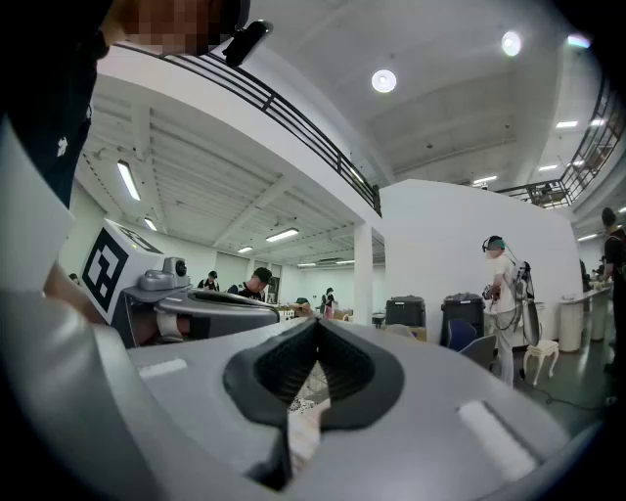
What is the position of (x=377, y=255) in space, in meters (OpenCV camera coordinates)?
(2.179, 0.407, 5.088)

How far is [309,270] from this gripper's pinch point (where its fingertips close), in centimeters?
617.1

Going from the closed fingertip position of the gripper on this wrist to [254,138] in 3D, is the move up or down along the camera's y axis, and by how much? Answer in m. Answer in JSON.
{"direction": "up", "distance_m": 1.017}

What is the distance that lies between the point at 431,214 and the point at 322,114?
336.1 centimetres

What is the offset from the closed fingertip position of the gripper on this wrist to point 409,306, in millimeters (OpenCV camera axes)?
(1298, 817, 1658)

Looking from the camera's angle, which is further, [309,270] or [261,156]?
[309,270]

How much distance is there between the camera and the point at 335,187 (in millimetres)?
1900

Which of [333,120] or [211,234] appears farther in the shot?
[211,234]

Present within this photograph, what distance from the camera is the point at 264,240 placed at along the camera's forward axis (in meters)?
4.292

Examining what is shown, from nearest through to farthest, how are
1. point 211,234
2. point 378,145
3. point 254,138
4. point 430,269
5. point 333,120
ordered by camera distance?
point 254,138
point 430,269
point 333,120
point 211,234
point 378,145

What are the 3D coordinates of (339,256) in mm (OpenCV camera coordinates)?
(804, 428, 5092)

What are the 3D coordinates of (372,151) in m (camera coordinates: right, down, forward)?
(1.684, -2.861, 3.887)

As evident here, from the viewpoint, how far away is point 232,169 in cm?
169.6

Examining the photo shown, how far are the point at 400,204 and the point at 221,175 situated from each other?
3.416m

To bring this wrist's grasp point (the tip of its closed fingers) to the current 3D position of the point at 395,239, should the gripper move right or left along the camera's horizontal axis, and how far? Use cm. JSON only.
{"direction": "right", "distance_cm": 162.9}

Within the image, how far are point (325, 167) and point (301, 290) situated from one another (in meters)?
5.060

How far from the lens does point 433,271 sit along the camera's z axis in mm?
2148

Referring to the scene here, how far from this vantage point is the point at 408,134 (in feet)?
12.448

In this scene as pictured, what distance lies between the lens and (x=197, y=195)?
2.126 metres

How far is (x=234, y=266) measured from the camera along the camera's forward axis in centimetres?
520.4

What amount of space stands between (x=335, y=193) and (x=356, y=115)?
369.6 centimetres

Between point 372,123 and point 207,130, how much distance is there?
4749mm

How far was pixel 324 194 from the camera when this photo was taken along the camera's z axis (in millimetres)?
1856

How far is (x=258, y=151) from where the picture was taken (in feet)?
4.066

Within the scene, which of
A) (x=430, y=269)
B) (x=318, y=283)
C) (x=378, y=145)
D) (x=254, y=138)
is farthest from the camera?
(x=318, y=283)

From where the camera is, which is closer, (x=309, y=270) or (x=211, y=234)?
(x=211, y=234)

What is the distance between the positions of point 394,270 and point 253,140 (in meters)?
2.987
